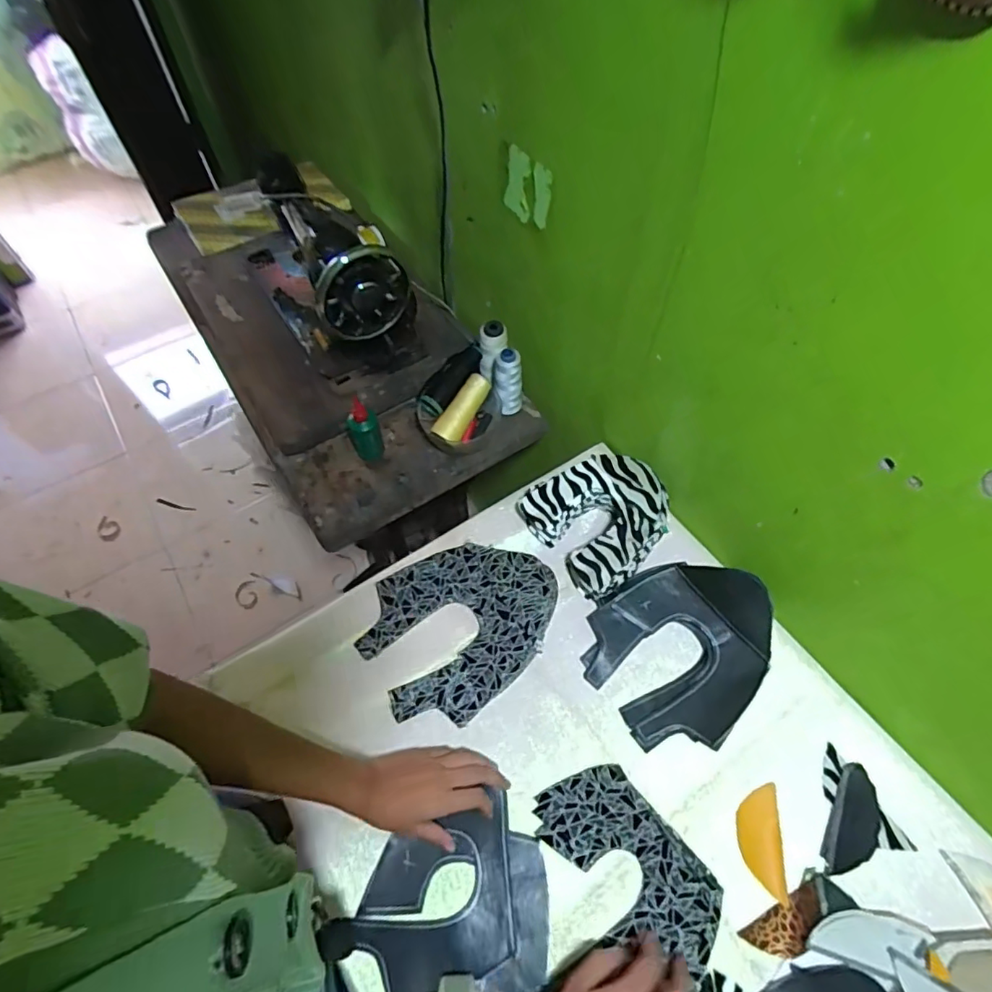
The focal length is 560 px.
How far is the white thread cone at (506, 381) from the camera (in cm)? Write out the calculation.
Endpoints: (506, 347), (509, 415)
Actual size ≈ 10.4 cm
Size in the image = √((509 − 506)² + (415 − 347)²) = 68 px
Distance from the camera = focal length × actual size ÷ size in the image = 560 × 10.4 ÷ 68 = 85.6 cm
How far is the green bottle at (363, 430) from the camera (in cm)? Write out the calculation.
Endpoints: (354, 397), (375, 464)
Actual size ≈ 10.1 cm
Size in the image = √((375 − 354)² + (464 − 397)²) = 70 px
Distance from the camera = focal length × actual size ÷ size in the image = 560 × 10.1 ÷ 70 = 80.8 cm
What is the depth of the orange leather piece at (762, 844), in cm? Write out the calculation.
Endpoints: (769, 783), (784, 907)
Actual size ≈ 13.0 cm
Size in the image = √((784 − 769)² + (907 − 783)²) = 125 px
Distance from the camera = focal length × actual size ÷ size in the image = 560 × 13.0 ÷ 125 = 58.2 cm
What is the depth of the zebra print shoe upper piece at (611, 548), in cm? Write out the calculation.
Endpoints: (547, 477), (632, 577)
Actual size ≈ 17.5 cm
Size in the image = √((632 − 547)² + (577 − 477)²) = 131 px
Distance from the camera = focal length × actual size ÷ size in the image = 560 × 17.5 ÷ 131 = 74.8 cm
